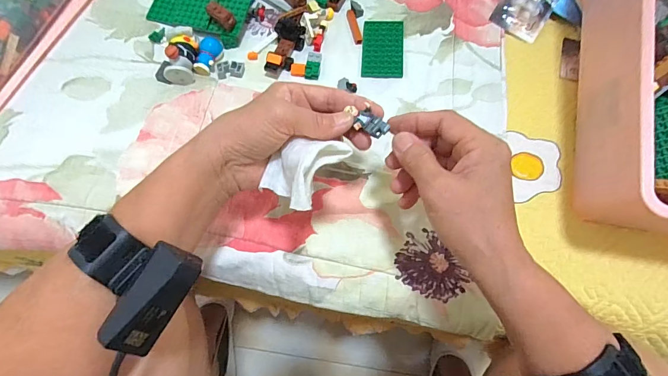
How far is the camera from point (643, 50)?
30.5 cm

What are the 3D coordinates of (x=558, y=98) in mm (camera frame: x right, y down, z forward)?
(253, -101, 420)

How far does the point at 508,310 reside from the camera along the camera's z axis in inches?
9.37

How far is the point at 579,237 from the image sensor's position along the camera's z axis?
0.372 metres

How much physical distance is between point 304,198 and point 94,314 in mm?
156

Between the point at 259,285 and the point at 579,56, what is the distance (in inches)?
16.94

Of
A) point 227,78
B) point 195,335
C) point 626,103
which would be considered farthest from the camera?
point 227,78

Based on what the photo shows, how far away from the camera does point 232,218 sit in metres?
0.372

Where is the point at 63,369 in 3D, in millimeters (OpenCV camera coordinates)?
(-169, 114, 233)

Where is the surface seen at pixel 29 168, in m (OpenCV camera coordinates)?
(-0.314, -0.020, 0.385)

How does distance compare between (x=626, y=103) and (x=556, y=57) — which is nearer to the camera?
(x=626, y=103)

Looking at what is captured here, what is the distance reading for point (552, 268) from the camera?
36.3 cm

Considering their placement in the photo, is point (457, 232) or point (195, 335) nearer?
point (457, 232)

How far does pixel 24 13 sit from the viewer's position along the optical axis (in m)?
0.426

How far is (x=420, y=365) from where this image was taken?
2.431ft

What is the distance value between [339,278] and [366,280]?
2.7cm

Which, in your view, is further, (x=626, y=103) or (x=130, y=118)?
(x=130, y=118)

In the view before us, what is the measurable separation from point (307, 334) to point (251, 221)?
19.54 inches

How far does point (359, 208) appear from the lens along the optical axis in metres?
0.371

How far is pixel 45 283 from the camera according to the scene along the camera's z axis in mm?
237

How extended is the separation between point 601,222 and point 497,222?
21.9 centimetres

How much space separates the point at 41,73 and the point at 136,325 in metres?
0.370

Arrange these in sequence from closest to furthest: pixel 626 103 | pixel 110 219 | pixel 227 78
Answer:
pixel 110 219 → pixel 626 103 → pixel 227 78
